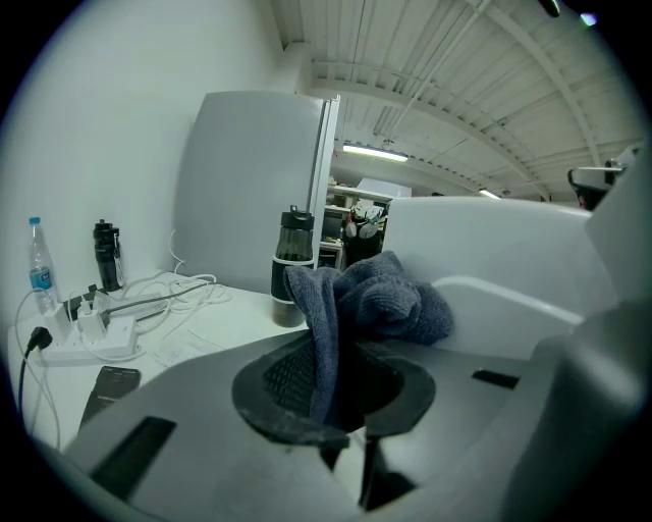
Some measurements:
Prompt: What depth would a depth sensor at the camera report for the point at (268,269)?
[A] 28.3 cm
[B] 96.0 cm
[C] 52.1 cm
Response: [C] 52.1 cm

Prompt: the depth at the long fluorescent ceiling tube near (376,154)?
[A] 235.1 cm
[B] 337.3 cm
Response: [A] 235.1 cm

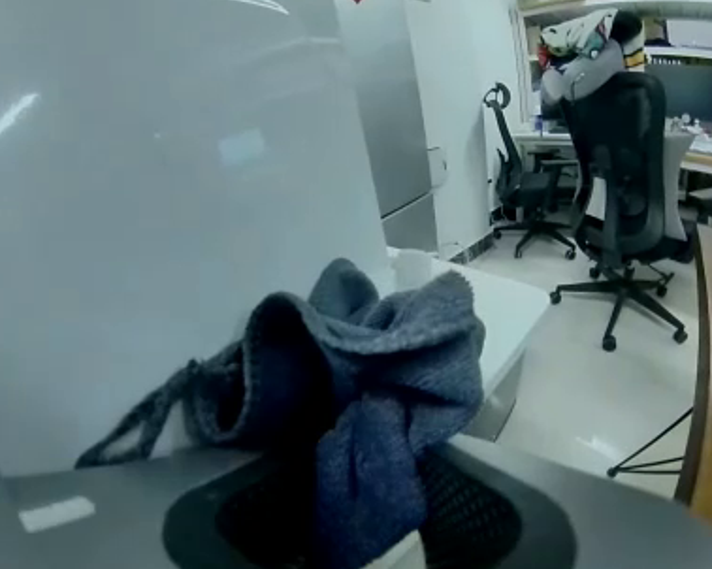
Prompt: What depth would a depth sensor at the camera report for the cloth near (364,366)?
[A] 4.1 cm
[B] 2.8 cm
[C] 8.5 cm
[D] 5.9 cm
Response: [C] 8.5 cm

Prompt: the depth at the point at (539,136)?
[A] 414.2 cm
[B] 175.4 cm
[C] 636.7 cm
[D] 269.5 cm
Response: [B] 175.4 cm

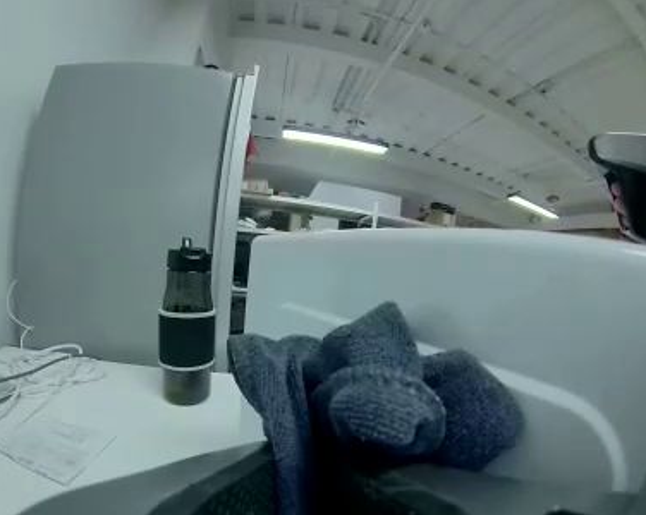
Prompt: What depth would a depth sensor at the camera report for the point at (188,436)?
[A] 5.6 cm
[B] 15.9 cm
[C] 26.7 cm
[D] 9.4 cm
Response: [C] 26.7 cm

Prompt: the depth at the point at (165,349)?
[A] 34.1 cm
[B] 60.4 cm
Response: [A] 34.1 cm

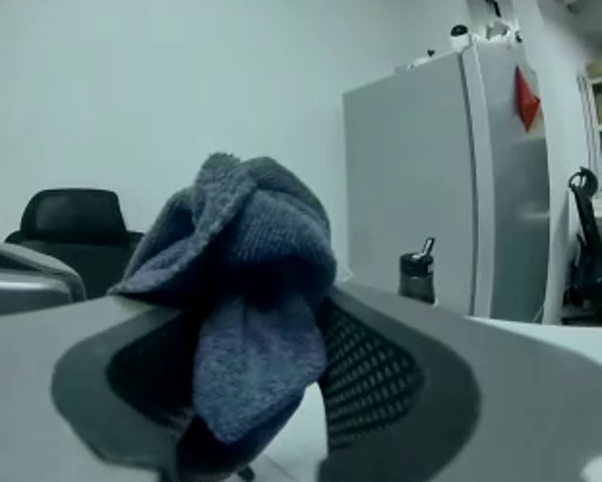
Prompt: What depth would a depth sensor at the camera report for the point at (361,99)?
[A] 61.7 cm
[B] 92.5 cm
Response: [B] 92.5 cm

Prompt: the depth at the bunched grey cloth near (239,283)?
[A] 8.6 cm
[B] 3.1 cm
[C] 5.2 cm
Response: [A] 8.6 cm

